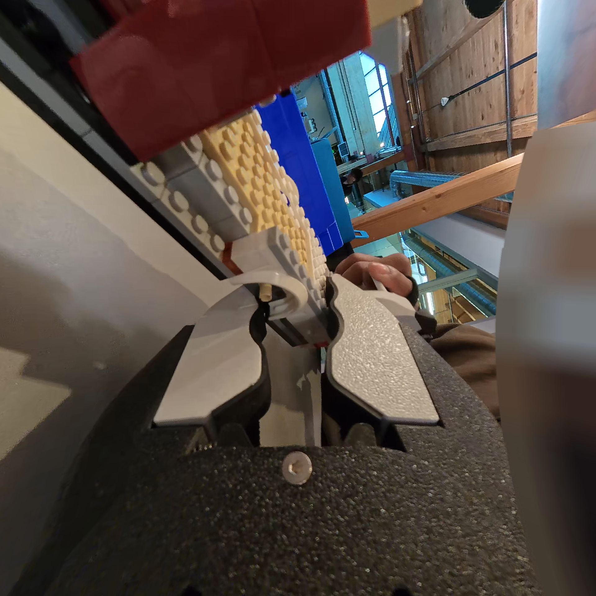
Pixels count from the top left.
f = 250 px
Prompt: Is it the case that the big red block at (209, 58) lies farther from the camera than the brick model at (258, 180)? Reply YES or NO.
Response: NO.

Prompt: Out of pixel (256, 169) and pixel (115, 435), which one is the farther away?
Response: pixel (256, 169)

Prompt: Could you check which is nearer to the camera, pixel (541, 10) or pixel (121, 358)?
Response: pixel (121, 358)

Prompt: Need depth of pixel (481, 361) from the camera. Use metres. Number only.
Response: 0.371

